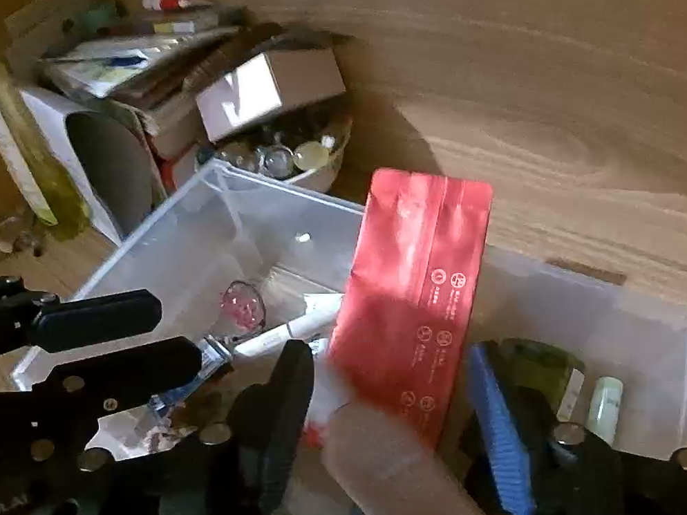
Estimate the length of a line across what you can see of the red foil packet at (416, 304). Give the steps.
True span ~ 5.3 cm
Edges: (346, 286), (469, 318)
Apparent span = sqrt((469 - 346)**2 + (318 - 286)**2) = 127 px
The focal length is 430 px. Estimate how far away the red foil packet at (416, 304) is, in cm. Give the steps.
Depth = focal length * true span / apparent span = 430 * 5.3 / 127 = 17.9 cm
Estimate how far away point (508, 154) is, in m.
0.263
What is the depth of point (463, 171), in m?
0.289
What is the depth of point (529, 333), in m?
0.194
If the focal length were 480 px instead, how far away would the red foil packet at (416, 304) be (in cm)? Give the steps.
Depth = focal length * true span / apparent span = 480 * 5.3 / 127 = 20.0 cm
